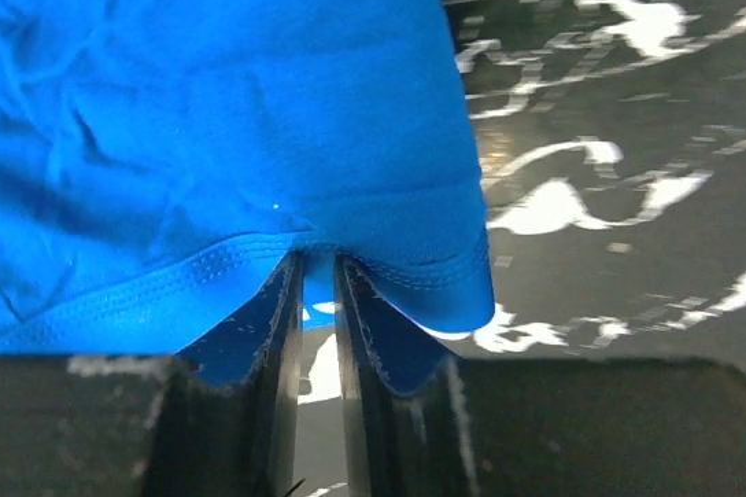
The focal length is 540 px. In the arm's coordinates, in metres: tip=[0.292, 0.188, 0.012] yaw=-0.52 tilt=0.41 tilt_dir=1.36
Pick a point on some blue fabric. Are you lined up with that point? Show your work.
Blue fabric: pixel (162, 77)
Spot straight below the gripper: (315, 266)
Offset right in the image ≈ -0.035 m
Offset up in the image ≈ 0.054 m
Image right, in the arm's axes = (cos(yaw), sin(yaw)) = (cos(-0.52), sin(-0.52)) = (0.868, -0.497)
Image up, in the arm's axes = (-sin(yaw), cos(yaw)) = (0.497, 0.868)
Move = offset right × image right + offset up × image up = -0.035 × (0.868, -0.497) + 0.054 × (0.497, 0.868) = (-0.004, 0.064) m
New position = tip + move = (0.292, 0.188) + (-0.004, 0.064) = (0.288, 0.252) m
Length of the move = √((-0.004)² + 0.064²) = 0.064 m
Lined up (within 0.02 m)? 0.064 ≥ 0.02, so no
